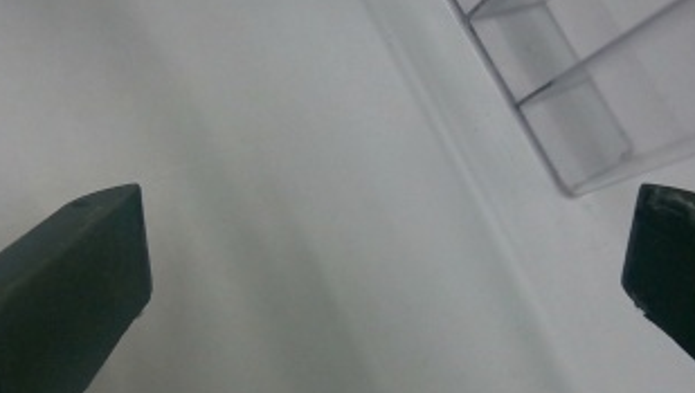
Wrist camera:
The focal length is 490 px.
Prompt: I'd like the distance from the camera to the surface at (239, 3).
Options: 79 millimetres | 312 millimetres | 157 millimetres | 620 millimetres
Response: 157 millimetres

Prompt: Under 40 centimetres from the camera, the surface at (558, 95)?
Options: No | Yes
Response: Yes

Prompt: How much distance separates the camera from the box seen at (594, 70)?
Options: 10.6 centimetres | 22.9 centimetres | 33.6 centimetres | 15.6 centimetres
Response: 22.9 centimetres

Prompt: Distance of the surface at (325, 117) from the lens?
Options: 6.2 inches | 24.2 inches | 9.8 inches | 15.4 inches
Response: 6.2 inches

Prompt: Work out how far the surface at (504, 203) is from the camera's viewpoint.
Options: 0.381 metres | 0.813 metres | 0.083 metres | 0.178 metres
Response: 0.178 metres

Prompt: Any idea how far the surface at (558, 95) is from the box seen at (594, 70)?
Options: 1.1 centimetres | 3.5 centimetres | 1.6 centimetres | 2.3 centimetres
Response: 3.5 centimetres

